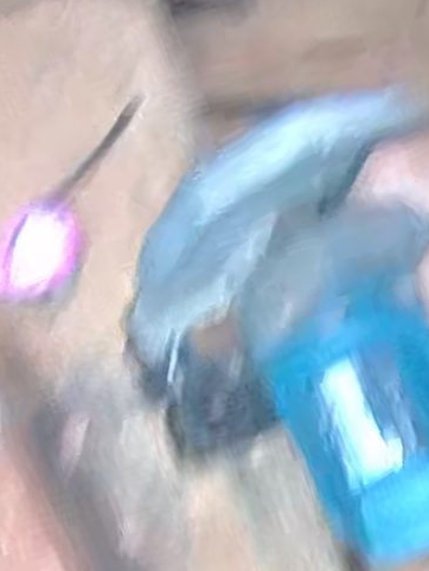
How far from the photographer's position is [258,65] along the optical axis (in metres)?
1.579

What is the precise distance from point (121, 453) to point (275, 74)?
42.45 inches

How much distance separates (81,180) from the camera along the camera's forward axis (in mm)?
747

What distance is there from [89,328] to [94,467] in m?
0.117

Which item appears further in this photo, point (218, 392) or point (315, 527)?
point (315, 527)

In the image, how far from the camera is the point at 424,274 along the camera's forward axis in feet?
1.189

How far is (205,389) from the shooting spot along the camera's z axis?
0.524m

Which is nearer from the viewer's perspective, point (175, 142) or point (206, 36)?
point (175, 142)

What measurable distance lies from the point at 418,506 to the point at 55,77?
22.94 inches

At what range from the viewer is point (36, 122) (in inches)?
33.13

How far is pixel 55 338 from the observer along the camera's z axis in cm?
70.4

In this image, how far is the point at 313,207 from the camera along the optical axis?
1.448 feet

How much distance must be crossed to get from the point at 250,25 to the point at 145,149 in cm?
91.6

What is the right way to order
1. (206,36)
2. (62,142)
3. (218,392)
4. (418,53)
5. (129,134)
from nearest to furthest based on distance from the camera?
(218,392)
(129,134)
(62,142)
(206,36)
(418,53)

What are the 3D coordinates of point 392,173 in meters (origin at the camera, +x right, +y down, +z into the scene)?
(0.083, -0.052, 0.381)

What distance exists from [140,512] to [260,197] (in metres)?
0.323

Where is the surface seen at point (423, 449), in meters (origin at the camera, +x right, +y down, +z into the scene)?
(0.103, 0.081, 0.398)

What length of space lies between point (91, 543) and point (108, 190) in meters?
0.304

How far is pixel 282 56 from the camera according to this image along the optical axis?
5.231 ft

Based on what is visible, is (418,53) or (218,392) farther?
(418,53)

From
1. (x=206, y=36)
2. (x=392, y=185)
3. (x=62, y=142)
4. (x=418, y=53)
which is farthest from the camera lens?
(x=418, y=53)

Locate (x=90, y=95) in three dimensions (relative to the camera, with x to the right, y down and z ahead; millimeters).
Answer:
(-117, -182, 831)

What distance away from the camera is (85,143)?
0.851 metres
